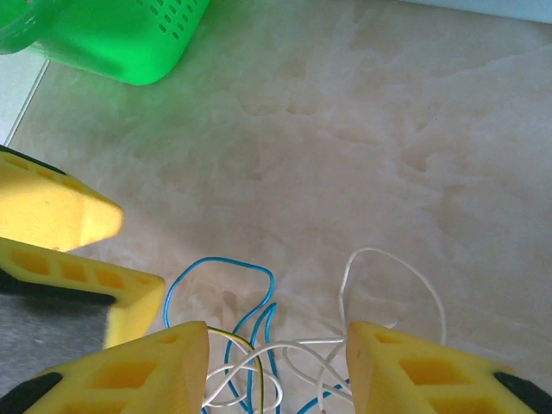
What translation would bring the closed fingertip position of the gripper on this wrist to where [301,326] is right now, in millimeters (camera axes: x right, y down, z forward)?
(11, 19, 66)

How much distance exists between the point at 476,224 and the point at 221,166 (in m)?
0.141

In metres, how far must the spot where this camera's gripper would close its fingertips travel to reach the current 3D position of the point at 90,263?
0.065

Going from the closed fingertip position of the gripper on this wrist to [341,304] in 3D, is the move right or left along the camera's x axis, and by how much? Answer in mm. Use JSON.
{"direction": "right", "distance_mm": 29}

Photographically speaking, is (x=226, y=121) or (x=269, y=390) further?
(x=226, y=121)

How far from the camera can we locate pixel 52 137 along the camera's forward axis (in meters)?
0.322

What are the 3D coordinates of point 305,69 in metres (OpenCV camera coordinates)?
(0.018, -0.084, 0.202)

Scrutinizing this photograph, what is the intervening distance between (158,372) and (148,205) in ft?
0.597

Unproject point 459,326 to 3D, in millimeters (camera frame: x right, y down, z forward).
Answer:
(71, 45, 131)

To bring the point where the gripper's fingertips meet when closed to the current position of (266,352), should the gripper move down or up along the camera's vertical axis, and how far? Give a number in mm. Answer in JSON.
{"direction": "down", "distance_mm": 33}

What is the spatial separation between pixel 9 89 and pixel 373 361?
0.436 m

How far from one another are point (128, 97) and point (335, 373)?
0.260m

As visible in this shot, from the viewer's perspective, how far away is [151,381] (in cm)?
6.2

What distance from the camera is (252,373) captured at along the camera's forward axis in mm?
163

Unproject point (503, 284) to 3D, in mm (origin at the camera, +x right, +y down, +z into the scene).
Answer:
(87, 28, 128)

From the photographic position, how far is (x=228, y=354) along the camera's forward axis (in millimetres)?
172

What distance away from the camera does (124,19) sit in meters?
0.204

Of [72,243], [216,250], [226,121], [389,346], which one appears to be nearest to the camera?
[389,346]

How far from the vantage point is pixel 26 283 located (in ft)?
0.275

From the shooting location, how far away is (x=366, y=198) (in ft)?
0.532

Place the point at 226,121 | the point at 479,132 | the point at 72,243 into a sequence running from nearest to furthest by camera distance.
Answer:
the point at 479,132 < the point at 72,243 < the point at 226,121

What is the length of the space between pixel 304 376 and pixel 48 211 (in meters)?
0.139

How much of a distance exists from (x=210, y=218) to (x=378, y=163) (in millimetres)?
101

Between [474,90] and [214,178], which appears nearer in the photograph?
[474,90]

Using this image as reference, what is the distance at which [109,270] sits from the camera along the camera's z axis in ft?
0.369

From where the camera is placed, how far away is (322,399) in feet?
0.479
